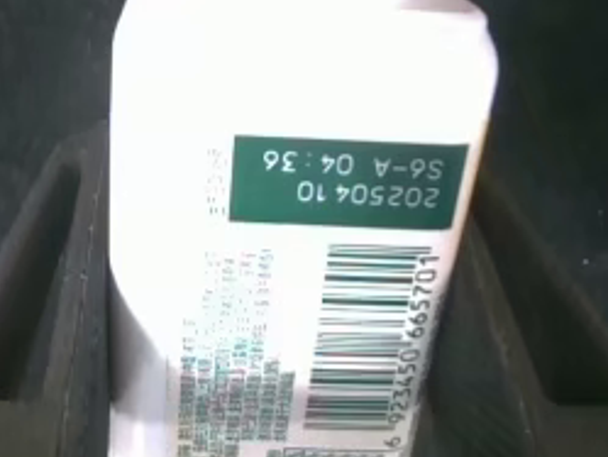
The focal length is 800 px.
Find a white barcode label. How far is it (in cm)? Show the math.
Pixel: (365, 350)
Endpoints: (317, 332), (412, 344)
Size in pixels = √((412 - 317)² + (344 - 332)²) = 96 px
Actual size ≈ 1.3 cm
Depth = focal length · actual size / size in pixels = 800 · 1.3 / 96 = 10.8 cm
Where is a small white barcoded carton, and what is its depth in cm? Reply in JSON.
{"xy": [306, 62], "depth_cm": 9.0}
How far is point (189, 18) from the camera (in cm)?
9.2
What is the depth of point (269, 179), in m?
0.096
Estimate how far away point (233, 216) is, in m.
0.098
